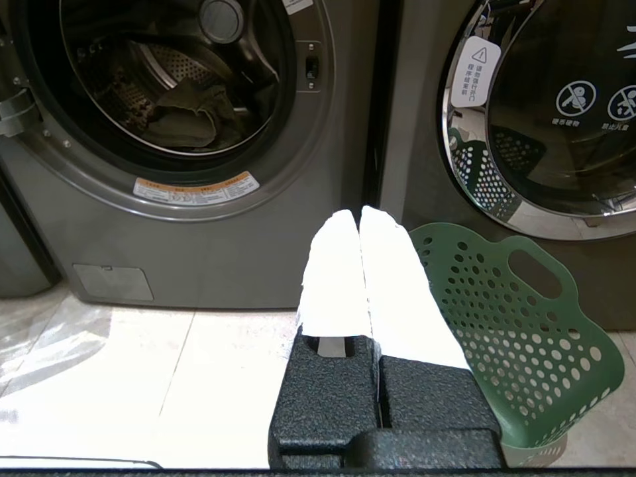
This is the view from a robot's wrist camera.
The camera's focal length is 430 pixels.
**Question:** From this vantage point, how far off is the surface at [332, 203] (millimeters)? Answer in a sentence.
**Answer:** From the lens, the surface at [332, 203] is about 828 millimeters away.

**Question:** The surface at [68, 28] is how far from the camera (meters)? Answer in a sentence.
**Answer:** The surface at [68, 28] appears at a camera distance of 0.761 meters.

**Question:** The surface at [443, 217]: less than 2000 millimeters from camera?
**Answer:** yes

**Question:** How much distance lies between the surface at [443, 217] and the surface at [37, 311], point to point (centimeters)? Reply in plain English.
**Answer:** Straight-line distance, the surface at [443, 217] to the surface at [37, 311]: 97.1 centimeters.

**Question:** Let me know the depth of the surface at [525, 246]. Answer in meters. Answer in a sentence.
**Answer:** The distance from the camera to the surface at [525, 246] is 0.705 meters.

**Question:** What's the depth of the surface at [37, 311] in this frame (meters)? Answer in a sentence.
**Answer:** From where the picture was taken, the surface at [37, 311] is about 1.034 meters away.

